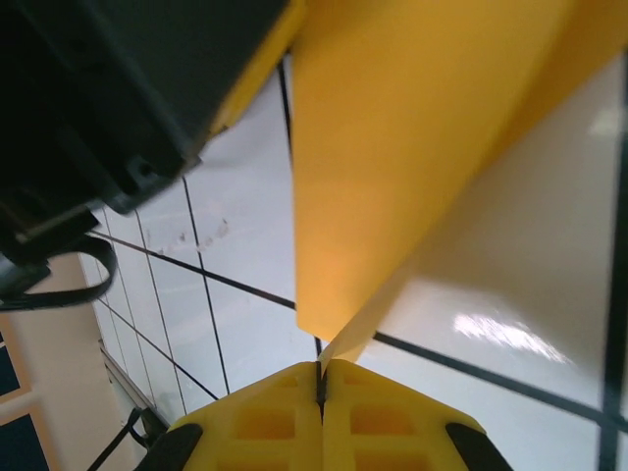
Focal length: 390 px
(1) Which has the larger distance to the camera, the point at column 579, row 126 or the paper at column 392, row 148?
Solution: paper at column 392, row 148
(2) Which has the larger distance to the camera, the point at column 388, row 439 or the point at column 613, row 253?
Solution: point at column 613, row 253
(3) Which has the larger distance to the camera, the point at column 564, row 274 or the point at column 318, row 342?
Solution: point at column 318, row 342
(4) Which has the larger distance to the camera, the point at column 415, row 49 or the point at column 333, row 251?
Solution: point at column 333, row 251
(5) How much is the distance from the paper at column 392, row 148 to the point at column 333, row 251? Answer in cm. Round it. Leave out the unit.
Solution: 4
